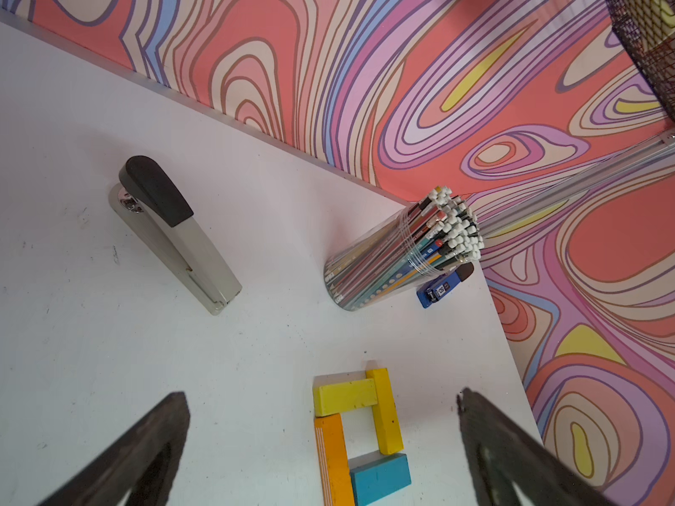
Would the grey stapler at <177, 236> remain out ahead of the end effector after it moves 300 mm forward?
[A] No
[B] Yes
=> A
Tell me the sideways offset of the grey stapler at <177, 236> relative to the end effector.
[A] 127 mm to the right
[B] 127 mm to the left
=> B
